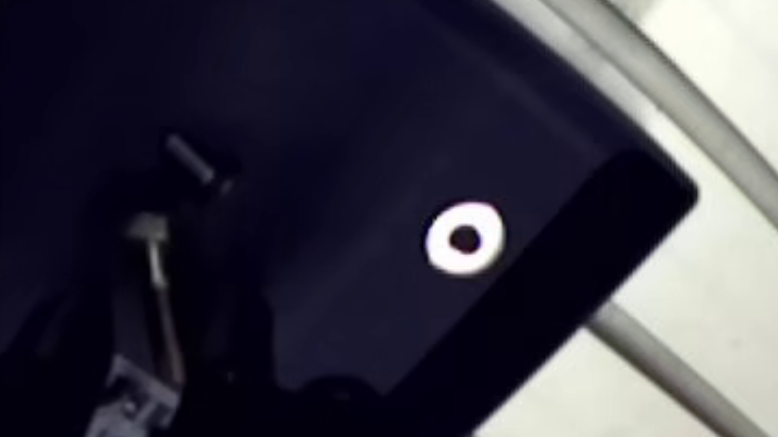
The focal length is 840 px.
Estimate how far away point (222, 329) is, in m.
0.16
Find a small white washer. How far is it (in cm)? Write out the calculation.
Location: (474, 216)
Opposite edges: (427, 239), (503, 239)
Size in the image = 503 - 427 = 76 px
Real size ≈ 1.7 cm
Distance from the camera = focal length · real size / size in the image = 840 · 1.7 / 76 = 18.8 cm
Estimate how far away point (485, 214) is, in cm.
17.6
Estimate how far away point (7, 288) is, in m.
0.19
